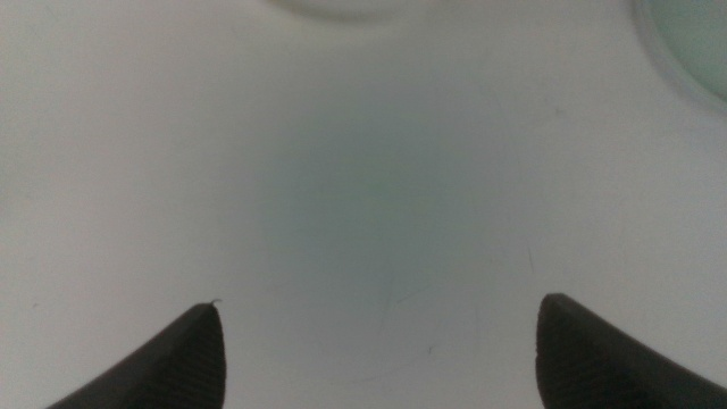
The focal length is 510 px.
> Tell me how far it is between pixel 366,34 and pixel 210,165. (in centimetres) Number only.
13.6
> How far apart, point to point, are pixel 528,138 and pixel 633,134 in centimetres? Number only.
7.2
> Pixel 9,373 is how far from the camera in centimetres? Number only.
29.6
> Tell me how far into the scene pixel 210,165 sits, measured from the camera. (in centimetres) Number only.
32.7
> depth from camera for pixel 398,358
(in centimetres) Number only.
31.2
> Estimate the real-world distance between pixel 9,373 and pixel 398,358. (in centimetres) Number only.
22.5
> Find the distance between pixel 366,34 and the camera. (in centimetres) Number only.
35.1
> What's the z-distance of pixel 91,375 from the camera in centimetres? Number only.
30.0
